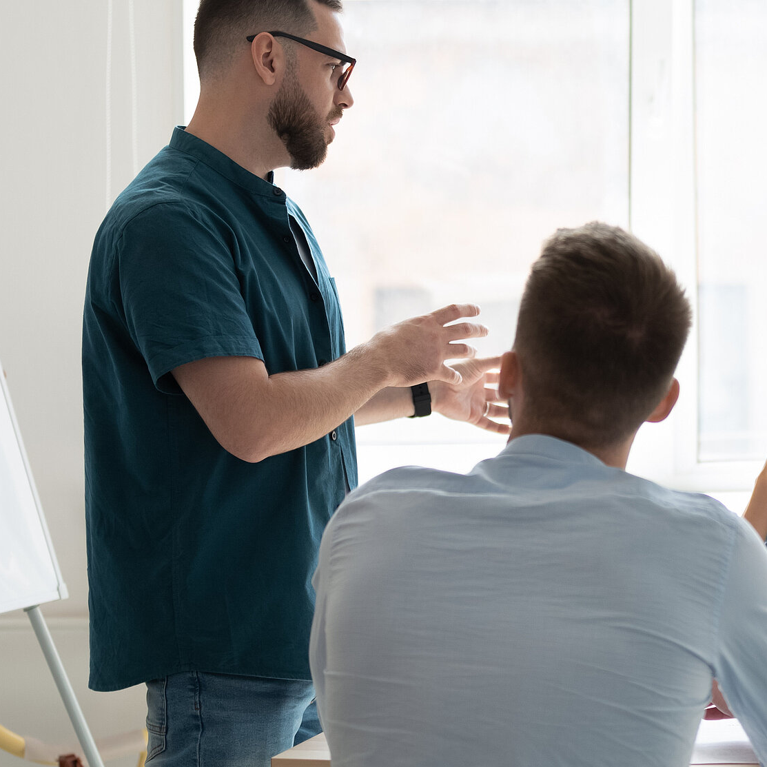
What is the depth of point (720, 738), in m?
3.829
